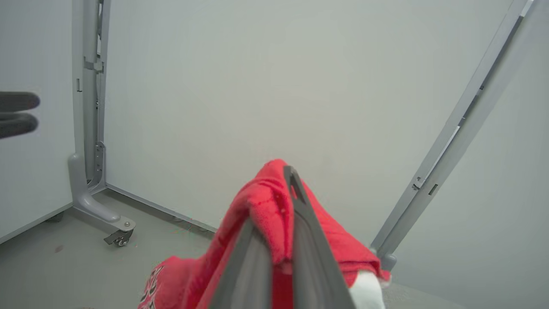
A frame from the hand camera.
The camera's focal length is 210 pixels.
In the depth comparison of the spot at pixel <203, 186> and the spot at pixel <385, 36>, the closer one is the spot at pixel <385, 36>.
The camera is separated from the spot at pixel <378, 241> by 66 cm.
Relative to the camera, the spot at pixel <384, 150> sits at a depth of 57 cm.
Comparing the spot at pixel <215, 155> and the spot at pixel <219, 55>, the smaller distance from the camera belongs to the spot at pixel <219, 55>.
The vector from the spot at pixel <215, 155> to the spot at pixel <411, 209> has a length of 61 cm.
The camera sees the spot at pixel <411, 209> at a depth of 61 cm.
